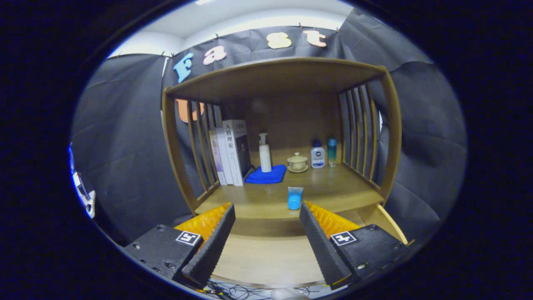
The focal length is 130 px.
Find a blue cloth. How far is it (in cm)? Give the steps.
Location: (272, 177)
Opposite edges: (248, 176), (284, 173)
Size in the image = sqrt((284 - 248)^2 + (176 - 173)^2) = 36 px
True size ≈ 13.4 cm
Distance from the camera = focal length * true size / size in the image = 130 * 13.4 / 36 = 48.4 cm
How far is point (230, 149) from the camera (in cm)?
43.6
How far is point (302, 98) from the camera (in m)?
0.521
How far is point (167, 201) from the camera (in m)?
0.881
